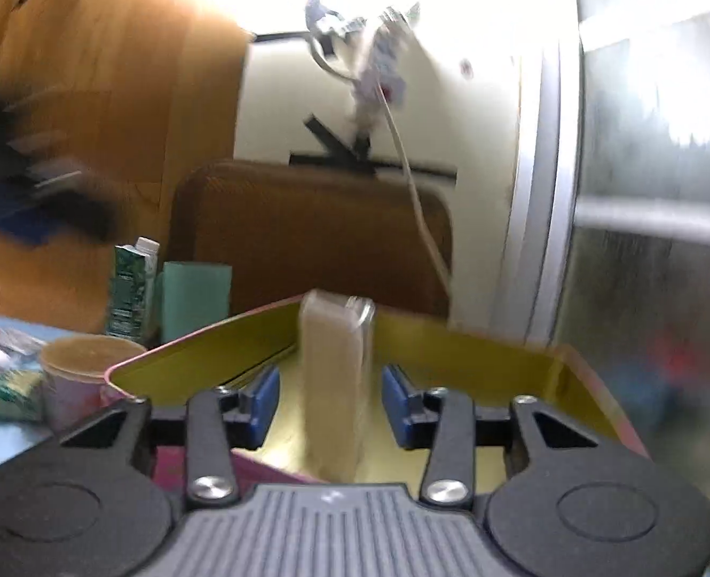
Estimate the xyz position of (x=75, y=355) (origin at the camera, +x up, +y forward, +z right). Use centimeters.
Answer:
(-5.3, 24.9, -21.4)

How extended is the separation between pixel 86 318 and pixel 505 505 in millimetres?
544

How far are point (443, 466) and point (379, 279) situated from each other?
449mm

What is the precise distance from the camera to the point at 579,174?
477mm

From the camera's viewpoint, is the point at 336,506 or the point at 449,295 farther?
the point at 449,295

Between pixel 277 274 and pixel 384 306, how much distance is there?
0.478ft

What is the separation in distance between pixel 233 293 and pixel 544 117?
50.8cm

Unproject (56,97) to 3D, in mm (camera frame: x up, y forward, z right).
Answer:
(244, 359, -378)

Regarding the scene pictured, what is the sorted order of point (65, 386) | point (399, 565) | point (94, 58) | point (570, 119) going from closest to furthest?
point (399, 565), point (65, 386), point (94, 58), point (570, 119)

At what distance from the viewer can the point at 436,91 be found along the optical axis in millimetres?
509

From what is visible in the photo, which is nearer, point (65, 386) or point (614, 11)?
point (65, 386)

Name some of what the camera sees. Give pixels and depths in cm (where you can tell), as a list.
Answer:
- tall beige clear-wrapped packet (334, 374)
- brown lid (93, 352): 26.1 cm

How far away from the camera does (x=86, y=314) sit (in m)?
0.443

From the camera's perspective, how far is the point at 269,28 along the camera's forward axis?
1.385 ft

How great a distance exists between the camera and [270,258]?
0.472 meters

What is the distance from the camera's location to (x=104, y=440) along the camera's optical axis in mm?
69

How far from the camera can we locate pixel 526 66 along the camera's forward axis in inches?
19.96

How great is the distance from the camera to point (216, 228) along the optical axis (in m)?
0.450
